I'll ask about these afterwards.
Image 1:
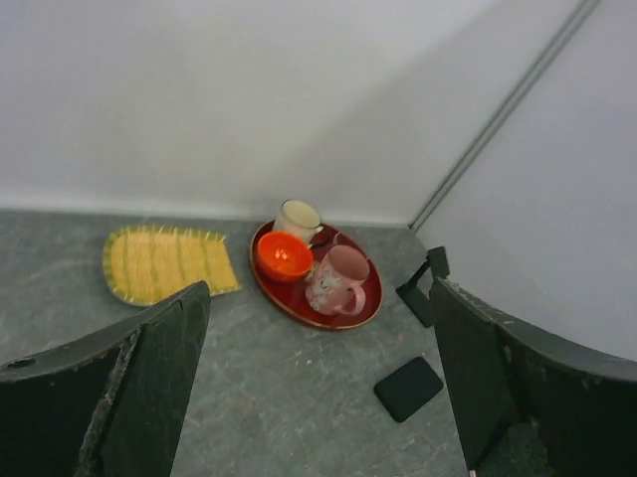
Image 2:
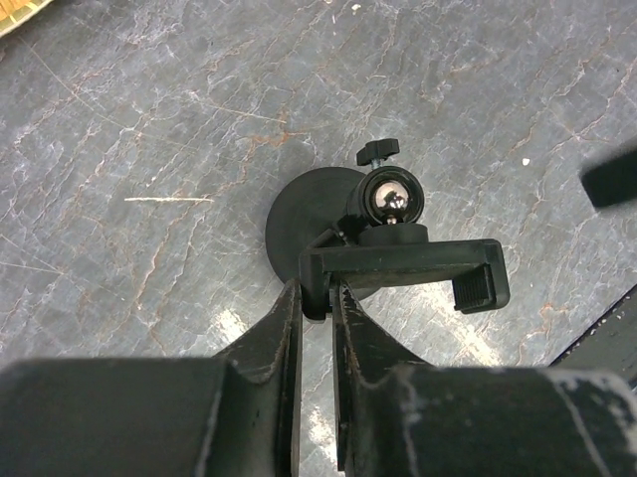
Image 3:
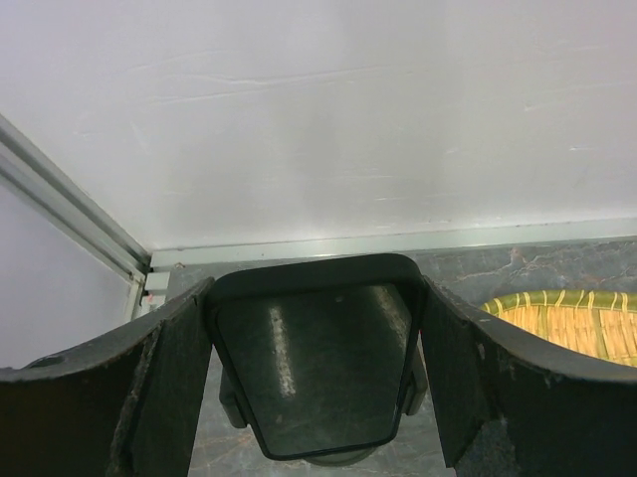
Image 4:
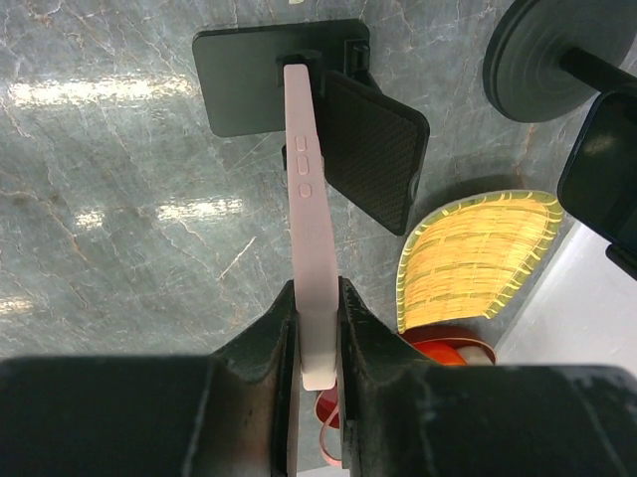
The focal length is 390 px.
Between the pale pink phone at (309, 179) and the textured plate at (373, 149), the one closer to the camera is the pale pink phone.
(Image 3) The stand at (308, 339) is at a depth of 5.6 inches.
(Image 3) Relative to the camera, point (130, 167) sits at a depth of 13.8 inches.
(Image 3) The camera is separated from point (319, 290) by 4.9 inches.
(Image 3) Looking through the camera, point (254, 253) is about 17.4 inches away.
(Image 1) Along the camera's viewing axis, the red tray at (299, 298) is 29.9 inches out.
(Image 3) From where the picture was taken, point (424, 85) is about 11.0 inches away.
